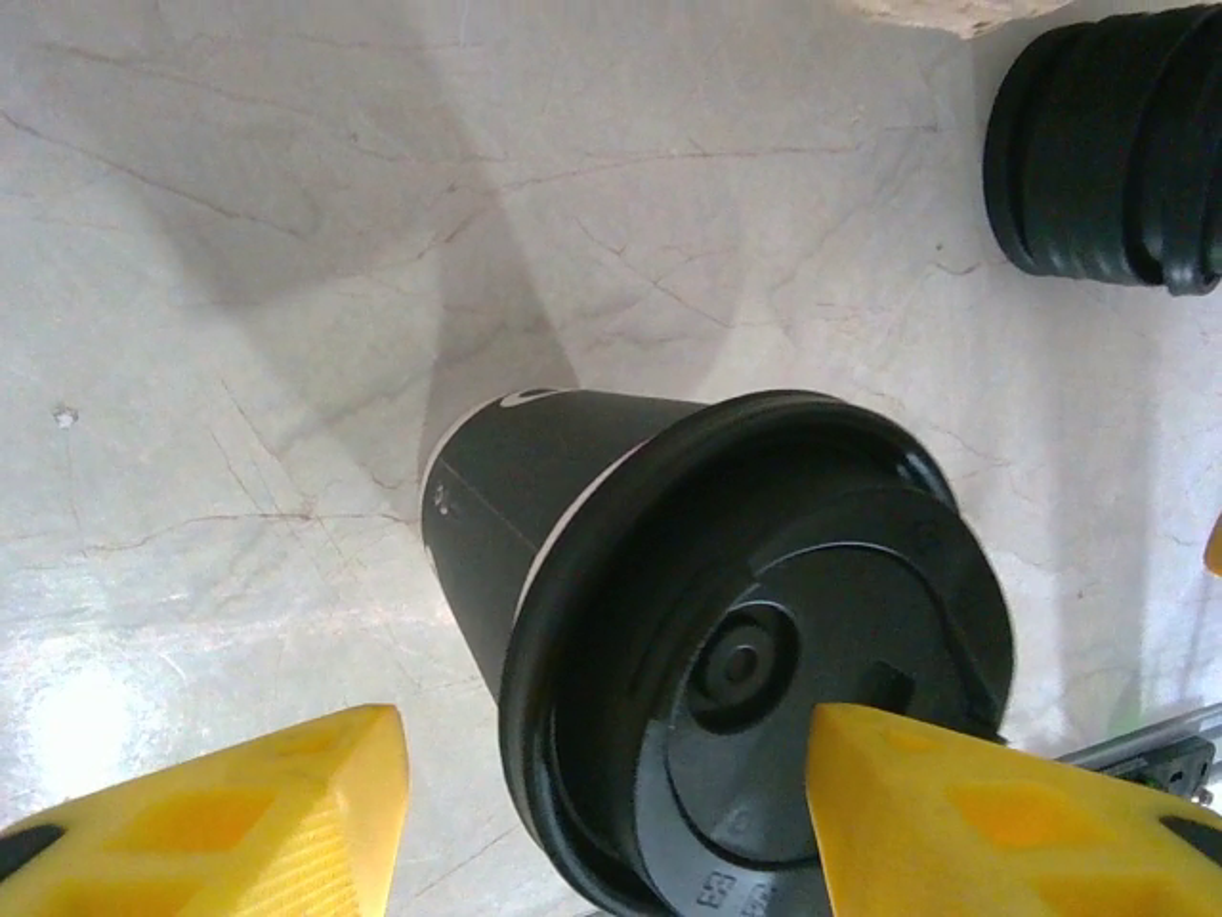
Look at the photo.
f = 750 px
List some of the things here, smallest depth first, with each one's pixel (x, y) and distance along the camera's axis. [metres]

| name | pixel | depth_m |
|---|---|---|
| black cylindrical object | [657, 600] | 0.094 |
| black cylindrical object | [1102, 155] | 0.237 |

